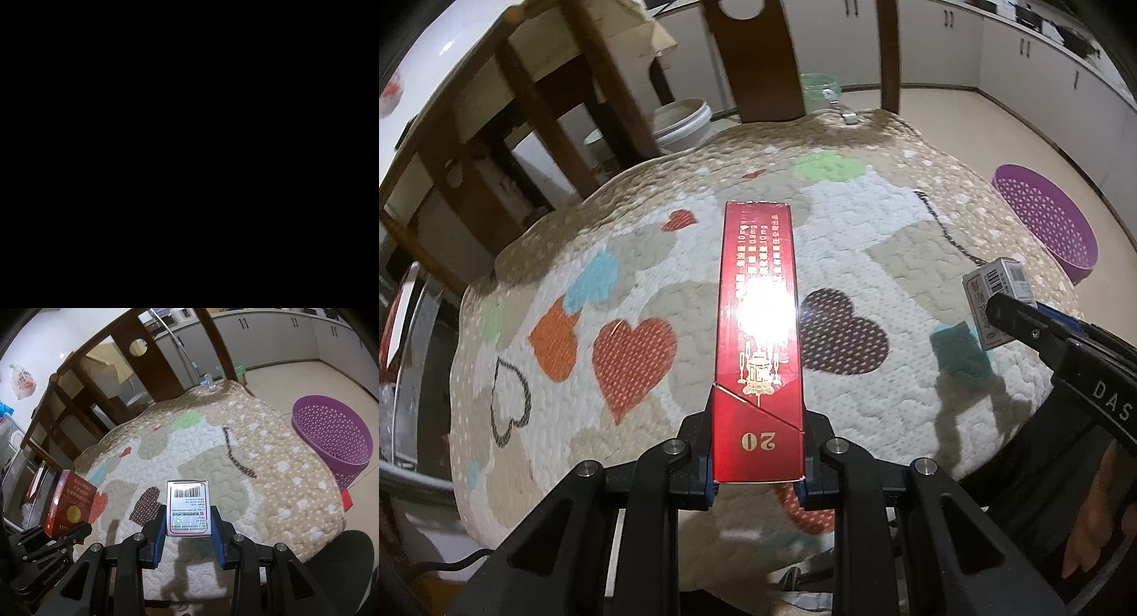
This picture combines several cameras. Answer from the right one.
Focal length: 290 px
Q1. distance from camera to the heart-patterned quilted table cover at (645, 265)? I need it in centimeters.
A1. 28.7

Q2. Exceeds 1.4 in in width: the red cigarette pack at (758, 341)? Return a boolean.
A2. False

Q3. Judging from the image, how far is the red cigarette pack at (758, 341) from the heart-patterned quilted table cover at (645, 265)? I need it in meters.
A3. 0.248

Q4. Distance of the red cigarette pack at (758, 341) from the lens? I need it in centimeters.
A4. 7.6

